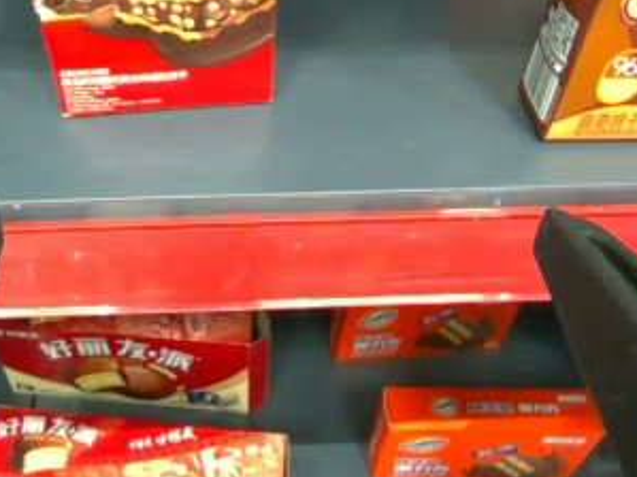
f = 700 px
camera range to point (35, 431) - 19.6 in.
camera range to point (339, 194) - 11.0 in.
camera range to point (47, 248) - 10.4 in.
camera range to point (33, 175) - 10.6 in.
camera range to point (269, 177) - 11.1 in.
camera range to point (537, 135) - 12.4 in.
